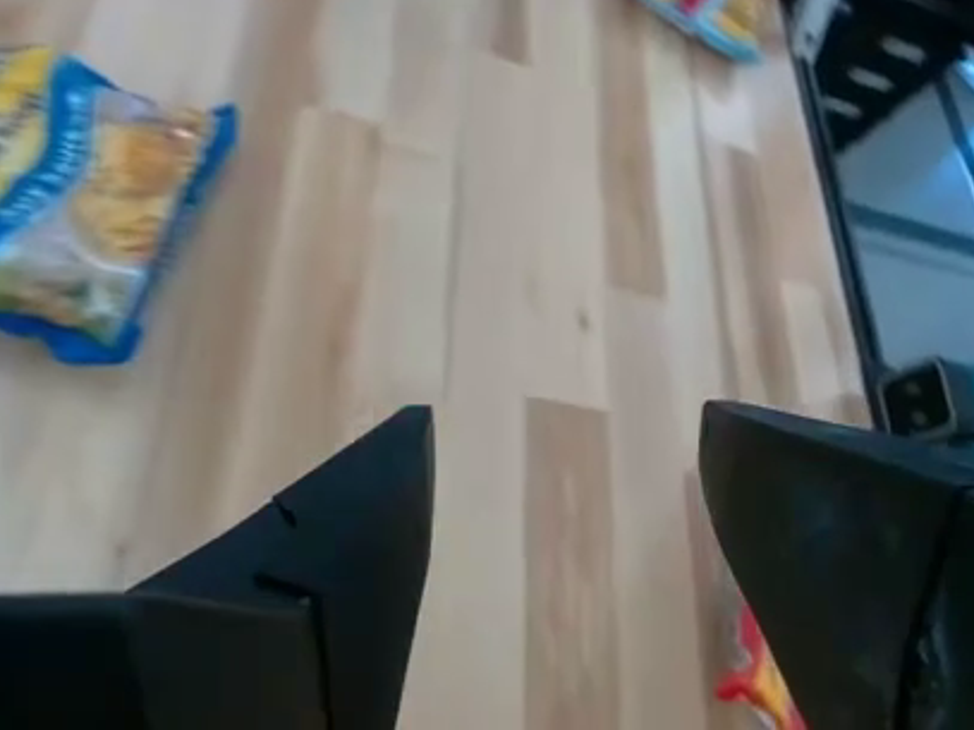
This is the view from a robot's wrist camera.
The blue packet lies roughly 28 centimeters from the fingertips.
